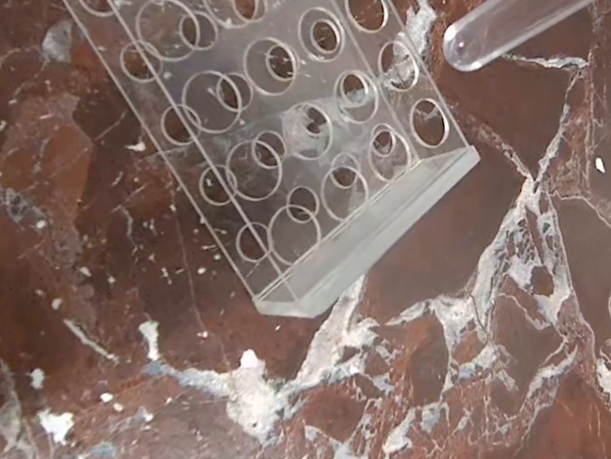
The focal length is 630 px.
Find the depth of point x=432, y=130.
(A) 39 cm
(B) 23 cm
Answer: (B) 23 cm
Point x=59, y=178 closer than 10 cm to the lens?
(A) Yes
(B) No
Answer: (B) No
If I'm looking through this camera, how far away is point x=102, y=160?
(A) 18 cm
(B) 10 cm
Answer: (A) 18 cm
